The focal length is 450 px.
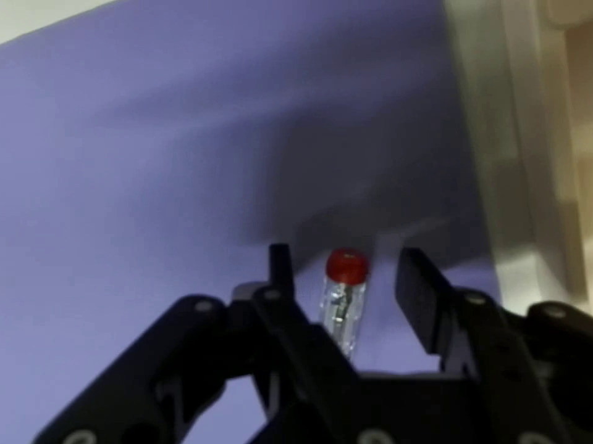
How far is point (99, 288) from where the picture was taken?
0.185m

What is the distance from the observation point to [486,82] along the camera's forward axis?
0.160 metres

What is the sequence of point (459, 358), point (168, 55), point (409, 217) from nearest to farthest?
point (459, 358), point (168, 55), point (409, 217)

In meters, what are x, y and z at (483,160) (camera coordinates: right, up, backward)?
(0.067, 0.022, -0.169)

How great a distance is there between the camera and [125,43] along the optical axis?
15.4 centimetres

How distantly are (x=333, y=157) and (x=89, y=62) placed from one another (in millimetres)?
93

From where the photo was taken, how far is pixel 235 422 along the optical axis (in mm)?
206

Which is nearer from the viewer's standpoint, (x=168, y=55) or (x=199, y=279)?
(x=168, y=55)

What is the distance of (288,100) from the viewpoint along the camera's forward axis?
161 mm

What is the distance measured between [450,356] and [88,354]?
15.2 centimetres

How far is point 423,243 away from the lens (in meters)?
0.180

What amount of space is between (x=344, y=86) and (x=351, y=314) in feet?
0.289

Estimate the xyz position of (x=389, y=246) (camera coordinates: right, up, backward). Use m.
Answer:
(0.036, -0.010, -0.180)

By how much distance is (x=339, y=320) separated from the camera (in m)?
0.183

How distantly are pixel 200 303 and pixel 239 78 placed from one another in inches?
3.30

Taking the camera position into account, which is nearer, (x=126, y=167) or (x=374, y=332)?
(x=126, y=167)

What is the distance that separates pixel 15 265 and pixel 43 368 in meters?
0.051

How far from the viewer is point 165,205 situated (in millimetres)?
173

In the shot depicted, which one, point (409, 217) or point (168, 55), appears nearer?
point (168, 55)

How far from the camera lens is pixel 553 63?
0.146m

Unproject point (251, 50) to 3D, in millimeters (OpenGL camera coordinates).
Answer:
(-16, 59, -156)

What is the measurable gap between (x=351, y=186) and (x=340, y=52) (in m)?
0.048

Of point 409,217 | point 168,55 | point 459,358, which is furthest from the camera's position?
point 409,217
